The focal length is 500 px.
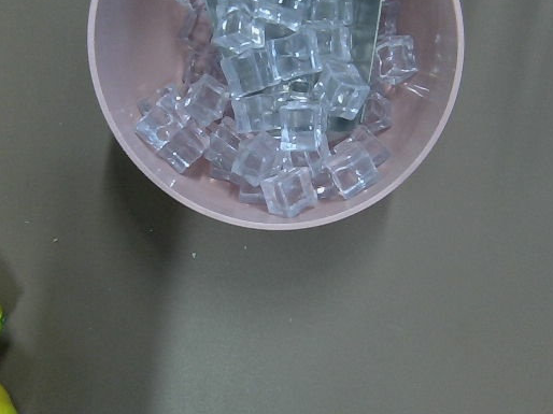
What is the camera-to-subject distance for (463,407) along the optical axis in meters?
0.374

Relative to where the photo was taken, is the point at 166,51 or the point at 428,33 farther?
the point at 166,51

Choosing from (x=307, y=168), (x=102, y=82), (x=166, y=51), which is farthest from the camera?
(x=166, y=51)

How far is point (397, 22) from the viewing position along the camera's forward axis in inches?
12.56

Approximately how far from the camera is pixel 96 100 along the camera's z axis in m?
0.353

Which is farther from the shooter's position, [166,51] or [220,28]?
[166,51]

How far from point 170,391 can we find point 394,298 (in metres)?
0.177

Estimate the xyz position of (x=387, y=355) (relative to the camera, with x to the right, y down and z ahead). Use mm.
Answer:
(82, 109, 369)

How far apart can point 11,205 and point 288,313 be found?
0.214 meters

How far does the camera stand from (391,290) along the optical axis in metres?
0.369

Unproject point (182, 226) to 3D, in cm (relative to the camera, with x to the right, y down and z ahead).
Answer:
(-6.8, 1.4, 35.7)

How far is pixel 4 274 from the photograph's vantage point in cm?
34.8

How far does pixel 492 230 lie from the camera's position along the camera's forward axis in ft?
1.227

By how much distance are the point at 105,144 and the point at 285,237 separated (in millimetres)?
146

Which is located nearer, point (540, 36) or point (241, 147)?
point (241, 147)

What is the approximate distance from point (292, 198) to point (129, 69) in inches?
4.94

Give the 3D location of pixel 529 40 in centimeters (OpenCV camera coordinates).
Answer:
(18.7, -12.4, 37.5)

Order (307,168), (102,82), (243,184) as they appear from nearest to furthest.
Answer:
(102,82) < (307,168) < (243,184)

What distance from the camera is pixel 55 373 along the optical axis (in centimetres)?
35.1

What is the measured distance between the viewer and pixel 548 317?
37.8 cm

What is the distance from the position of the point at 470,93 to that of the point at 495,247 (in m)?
0.116

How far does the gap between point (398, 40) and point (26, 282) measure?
303mm

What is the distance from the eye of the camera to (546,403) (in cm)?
37.9
